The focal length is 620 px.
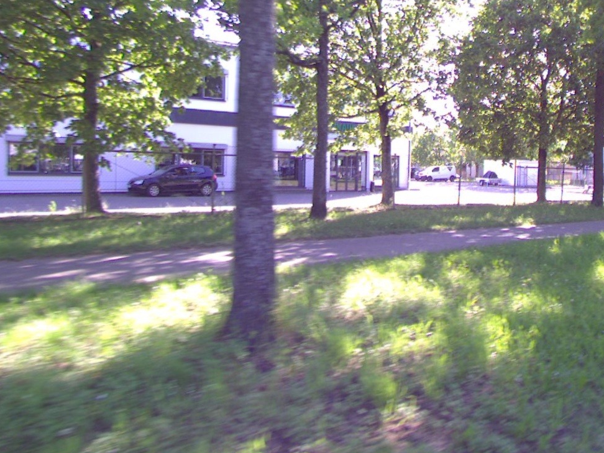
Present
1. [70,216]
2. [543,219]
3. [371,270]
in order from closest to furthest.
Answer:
[371,270]
[70,216]
[543,219]

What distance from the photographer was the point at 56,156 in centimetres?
1521

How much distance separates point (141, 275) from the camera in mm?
7054

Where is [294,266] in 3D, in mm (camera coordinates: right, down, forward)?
(-79, 469, 7827)

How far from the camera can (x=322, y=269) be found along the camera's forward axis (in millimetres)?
7522

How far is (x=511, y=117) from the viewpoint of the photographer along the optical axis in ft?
75.4

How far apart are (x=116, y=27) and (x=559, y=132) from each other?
20.3 meters

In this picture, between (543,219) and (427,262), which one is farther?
(543,219)

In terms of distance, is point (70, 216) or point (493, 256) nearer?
point (493, 256)

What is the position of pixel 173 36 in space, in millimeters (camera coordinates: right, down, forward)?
(-3151, -4529, 15481)

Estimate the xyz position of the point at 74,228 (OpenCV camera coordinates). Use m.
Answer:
(-3.89, 0.01, 11.34)

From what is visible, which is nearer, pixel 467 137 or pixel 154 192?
pixel 467 137

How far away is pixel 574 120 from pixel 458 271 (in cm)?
1709

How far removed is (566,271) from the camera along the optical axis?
310 inches

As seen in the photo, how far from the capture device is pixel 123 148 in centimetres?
1450

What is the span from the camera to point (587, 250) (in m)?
9.33

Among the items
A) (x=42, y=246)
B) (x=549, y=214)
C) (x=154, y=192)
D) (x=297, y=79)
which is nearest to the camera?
(x=42, y=246)

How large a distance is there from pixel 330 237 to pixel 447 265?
384cm

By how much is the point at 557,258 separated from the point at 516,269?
4.25 ft

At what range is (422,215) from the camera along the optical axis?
1518cm

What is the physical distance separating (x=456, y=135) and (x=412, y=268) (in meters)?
20.2

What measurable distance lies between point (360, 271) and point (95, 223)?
6938 millimetres

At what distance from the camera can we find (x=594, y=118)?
21984 millimetres
